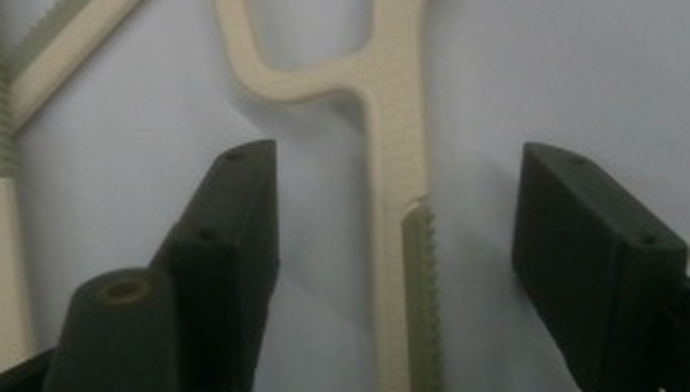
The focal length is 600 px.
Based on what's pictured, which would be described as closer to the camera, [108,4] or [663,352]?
[663,352]

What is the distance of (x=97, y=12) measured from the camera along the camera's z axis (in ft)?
0.396

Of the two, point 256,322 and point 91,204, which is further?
point 91,204

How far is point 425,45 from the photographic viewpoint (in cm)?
11.8

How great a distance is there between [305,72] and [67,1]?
5.6cm

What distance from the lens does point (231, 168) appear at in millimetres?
85

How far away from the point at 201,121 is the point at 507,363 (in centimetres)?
7.4

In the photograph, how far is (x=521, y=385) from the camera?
0.109m

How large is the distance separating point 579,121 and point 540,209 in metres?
0.038

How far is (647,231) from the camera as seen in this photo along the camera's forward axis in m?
0.069

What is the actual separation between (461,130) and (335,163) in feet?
0.083

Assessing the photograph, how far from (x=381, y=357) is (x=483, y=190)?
3.6 centimetres

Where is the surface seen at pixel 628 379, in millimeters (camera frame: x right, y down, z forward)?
(34, 22, 73)

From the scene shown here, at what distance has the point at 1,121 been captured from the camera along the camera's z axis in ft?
0.372

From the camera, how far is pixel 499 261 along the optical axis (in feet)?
0.366

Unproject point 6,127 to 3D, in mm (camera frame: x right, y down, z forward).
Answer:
(-66, -13, 114)

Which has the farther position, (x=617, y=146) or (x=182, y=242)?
(x=617, y=146)

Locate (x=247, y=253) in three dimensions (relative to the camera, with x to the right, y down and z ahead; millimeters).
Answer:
(-12, 7, 73)

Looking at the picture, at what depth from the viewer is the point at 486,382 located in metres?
0.109

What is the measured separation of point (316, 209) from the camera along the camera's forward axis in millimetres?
115

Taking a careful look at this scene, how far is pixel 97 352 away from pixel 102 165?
0.228 feet
